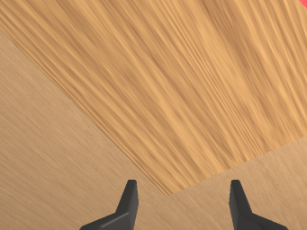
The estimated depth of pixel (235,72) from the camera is 43 cm.
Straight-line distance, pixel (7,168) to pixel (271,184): 141 cm.
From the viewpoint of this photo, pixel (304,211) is 155 cm away.
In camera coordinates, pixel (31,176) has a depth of 152 cm.
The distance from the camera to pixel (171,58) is 42 cm.
